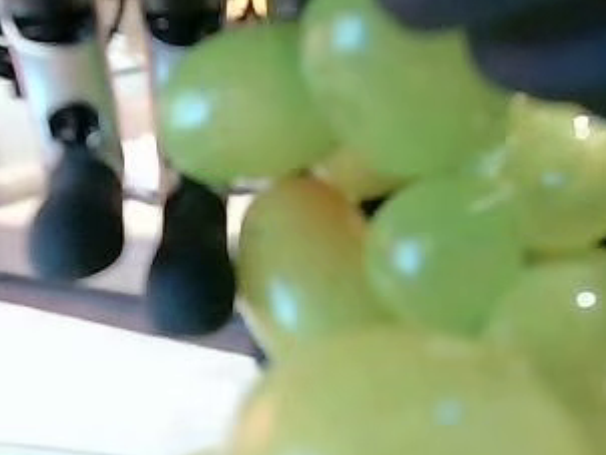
So how far is point 512,141 from point 416,267 in cm? No need to be exact.

2 cm

So how far is point 412,175 from point 221,299 in cm? No need to be exact.

3 cm

So how far is point 299,5 from point 568,149 in cm? No need to be exact.

4 cm

Determine whether point 306,423 or point 416,267 is closer to the camera.

Point 306,423

Tell me how far into the scene point 299,5 sits, measured from the camera. I need it in cm. No need to be exact.

9 cm

Report the depth value at point 412,175. I need it in cm. No need to be exact.

8 cm

Along the viewing direction, how far away is point 221,299 in cm? No need to be exact.

10 cm

How far back from the lens is point 512,141 in cm? No need to be exact.

8 cm

